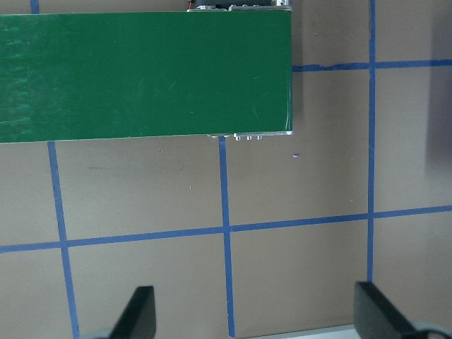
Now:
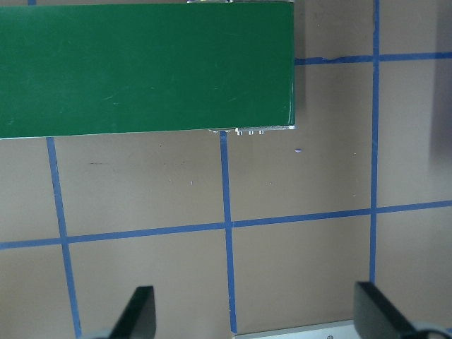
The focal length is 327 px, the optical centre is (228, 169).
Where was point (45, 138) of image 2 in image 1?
[46, 143]
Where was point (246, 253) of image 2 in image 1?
[244, 257]
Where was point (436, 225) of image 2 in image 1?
[433, 230]
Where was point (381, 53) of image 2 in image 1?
[377, 60]
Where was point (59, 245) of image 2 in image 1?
[59, 249]
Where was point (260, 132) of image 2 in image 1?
[259, 137]
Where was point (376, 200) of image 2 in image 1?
[373, 206]
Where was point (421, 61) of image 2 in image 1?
[416, 68]
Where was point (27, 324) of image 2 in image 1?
[25, 328]
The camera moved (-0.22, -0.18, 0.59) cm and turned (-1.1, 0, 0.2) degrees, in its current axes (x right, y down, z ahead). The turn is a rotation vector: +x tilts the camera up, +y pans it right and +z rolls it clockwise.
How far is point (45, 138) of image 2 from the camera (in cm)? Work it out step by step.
Same point in image 1: (46, 143)
Lens distortion: small
Corrected for the turn = (46, 143) rotated by (1.1, 0, -0.2) degrees = (46, 137)
Shift in x = 46 - 45 = 1 px, too small to triangulate
Depth by eye ≈ 45.8 cm
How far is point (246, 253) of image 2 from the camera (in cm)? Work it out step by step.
Same point in image 1: (244, 257)
Lens distortion: small
Corrected for the turn = (244, 257) rotated by (1.1, 0, -0.2) degrees = (244, 250)
Shift in y = 250 - 253 = -3 px, too small to triangulate
Depth by eye ≈ 52.0 cm
